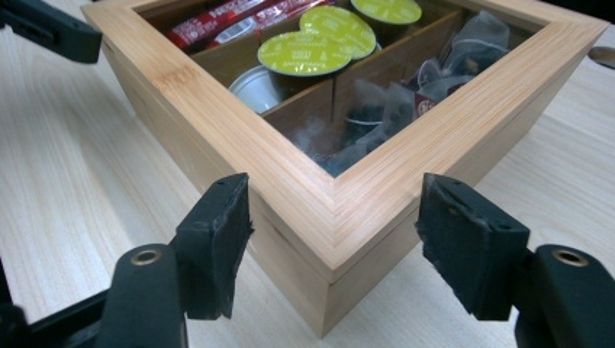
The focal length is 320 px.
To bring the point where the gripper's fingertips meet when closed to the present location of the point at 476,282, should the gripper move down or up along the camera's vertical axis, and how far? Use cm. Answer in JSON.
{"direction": "down", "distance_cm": 1.8}

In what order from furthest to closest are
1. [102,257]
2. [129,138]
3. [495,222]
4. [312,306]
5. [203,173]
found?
[129,138] > [102,257] > [203,173] > [312,306] > [495,222]

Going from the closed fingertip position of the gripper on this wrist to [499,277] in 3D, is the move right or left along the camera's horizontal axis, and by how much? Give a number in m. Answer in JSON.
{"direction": "right", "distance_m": 0.033}

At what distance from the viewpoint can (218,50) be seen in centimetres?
19.0

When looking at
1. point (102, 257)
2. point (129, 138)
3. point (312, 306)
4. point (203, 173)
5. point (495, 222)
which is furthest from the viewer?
point (129, 138)

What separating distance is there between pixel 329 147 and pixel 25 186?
0.212m

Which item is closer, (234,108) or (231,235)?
(231,235)

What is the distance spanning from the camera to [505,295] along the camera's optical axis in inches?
2.70

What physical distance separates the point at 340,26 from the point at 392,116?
3.46 inches

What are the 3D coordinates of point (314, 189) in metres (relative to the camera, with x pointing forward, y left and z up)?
(0.107, -0.002, -0.005)

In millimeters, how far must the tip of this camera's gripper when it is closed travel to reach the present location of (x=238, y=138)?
42

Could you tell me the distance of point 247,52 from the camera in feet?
0.667

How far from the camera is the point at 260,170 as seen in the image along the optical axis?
0.368ft

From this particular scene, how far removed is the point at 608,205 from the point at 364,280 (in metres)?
0.189

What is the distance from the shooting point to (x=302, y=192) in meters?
0.106

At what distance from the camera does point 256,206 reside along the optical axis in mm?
117

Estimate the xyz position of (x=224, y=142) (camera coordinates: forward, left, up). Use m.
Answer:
(0.121, 0.032, 0.012)

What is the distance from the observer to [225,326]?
0.160 m

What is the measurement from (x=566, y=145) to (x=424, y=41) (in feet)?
0.477

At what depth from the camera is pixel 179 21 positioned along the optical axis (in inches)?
8.83

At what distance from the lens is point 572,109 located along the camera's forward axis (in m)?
0.272

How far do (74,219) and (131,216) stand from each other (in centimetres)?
3.6

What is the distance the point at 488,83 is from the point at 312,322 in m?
0.140

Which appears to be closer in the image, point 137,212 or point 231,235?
point 231,235

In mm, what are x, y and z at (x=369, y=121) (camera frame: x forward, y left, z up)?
(193, -38, 32)

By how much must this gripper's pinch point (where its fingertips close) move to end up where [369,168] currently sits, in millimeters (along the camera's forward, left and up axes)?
(1, -13, 8)

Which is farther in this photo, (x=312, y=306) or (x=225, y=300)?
(x=312, y=306)
